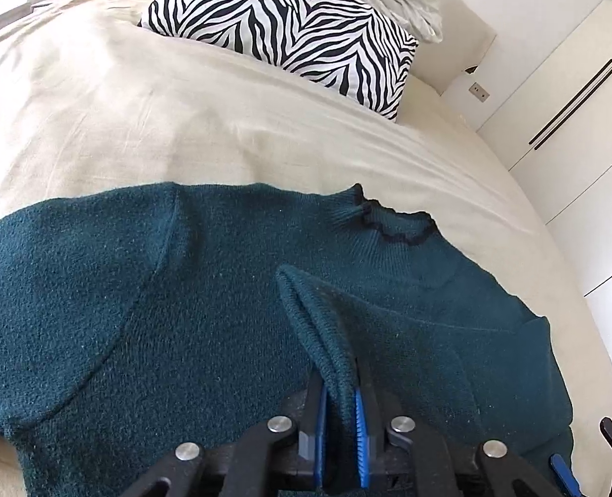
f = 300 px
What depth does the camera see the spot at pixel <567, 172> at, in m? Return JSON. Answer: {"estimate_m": 1.28}
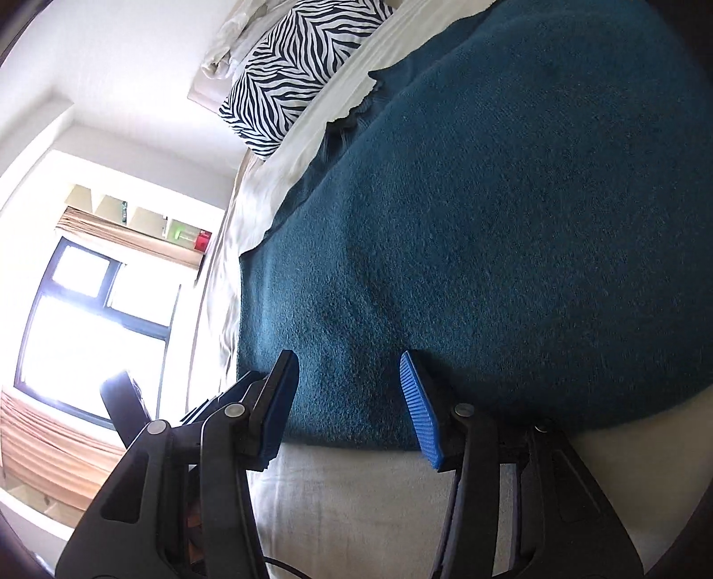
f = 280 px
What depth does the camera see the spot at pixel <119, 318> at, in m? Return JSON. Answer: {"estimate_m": 2.14}
